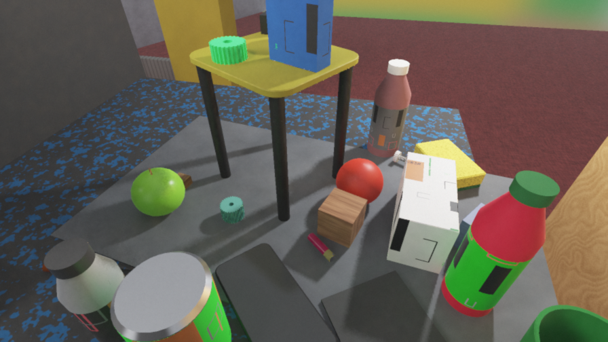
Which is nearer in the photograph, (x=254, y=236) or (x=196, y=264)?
(x=196, y=264)

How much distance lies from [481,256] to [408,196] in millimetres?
100

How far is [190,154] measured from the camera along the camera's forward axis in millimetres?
552

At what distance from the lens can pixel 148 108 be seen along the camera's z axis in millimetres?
687

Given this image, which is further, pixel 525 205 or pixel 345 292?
pixel 345 292

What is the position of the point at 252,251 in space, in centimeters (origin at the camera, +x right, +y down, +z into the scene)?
(-6.4, 9.9, 38.3)

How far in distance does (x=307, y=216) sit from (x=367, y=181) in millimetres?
98

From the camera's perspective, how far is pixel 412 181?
1.243 ft

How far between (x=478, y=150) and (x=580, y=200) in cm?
123.1

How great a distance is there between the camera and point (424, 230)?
332mm

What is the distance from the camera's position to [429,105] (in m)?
2.299

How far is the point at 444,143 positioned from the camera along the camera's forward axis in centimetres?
52.6

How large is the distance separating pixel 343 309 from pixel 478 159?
1763 millimetres

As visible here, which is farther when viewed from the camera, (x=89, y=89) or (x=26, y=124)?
(x=89, y=89)

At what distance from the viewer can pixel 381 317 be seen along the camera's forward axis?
0.324 m

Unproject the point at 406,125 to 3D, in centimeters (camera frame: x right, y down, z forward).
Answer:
(20.7, -9.2, 63.0)

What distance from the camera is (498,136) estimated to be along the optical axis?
198.1cm
